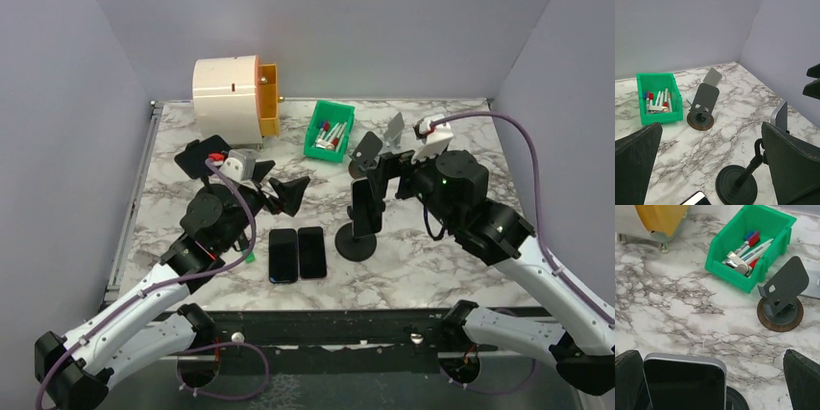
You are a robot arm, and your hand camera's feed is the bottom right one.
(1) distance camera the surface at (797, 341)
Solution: Approximately 47.6 cm
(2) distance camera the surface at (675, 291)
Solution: Approximately 56.8 cm
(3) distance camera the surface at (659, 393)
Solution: Approximately 21.5 cm
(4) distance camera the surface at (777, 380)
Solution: Approximately 44.5 cm
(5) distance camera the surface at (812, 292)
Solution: Approximately 51.5 cm
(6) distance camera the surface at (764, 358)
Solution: Approximately 46.8 cm
